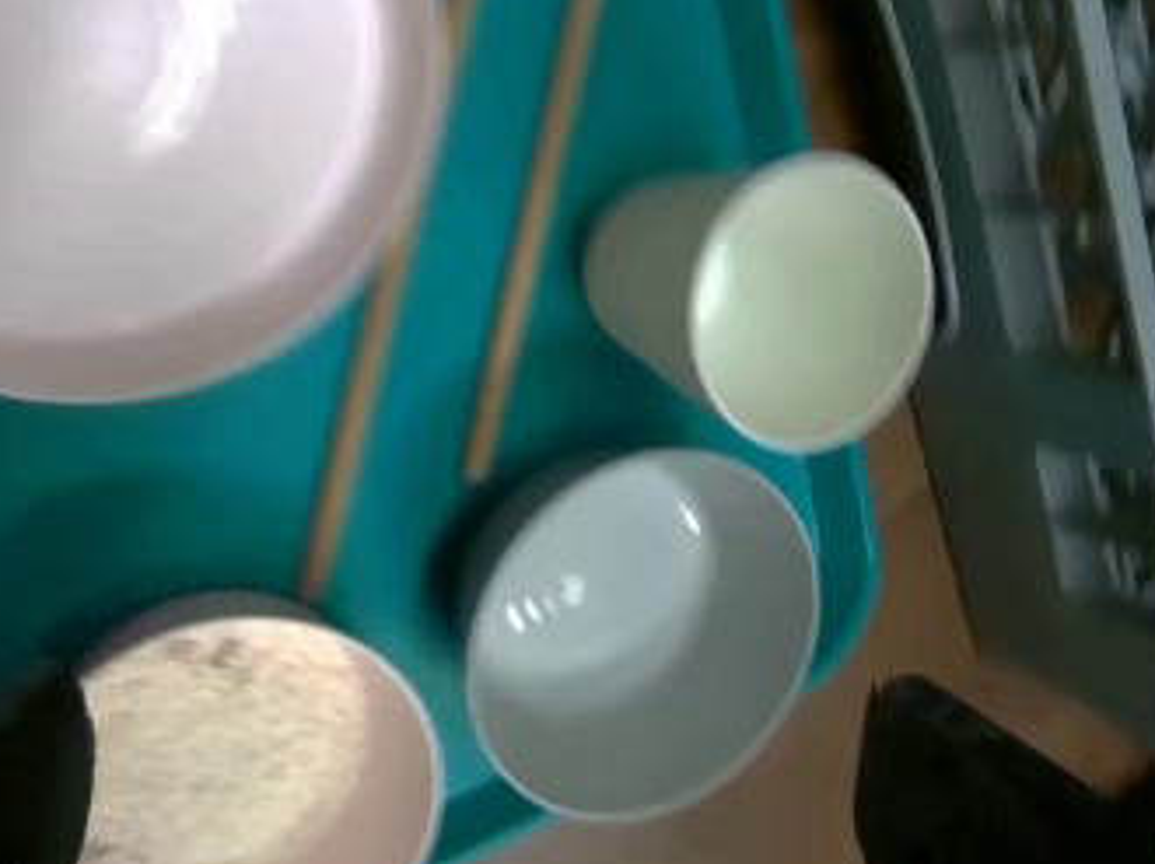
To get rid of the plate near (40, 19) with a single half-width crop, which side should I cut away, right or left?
Left
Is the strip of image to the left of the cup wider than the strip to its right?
Yes
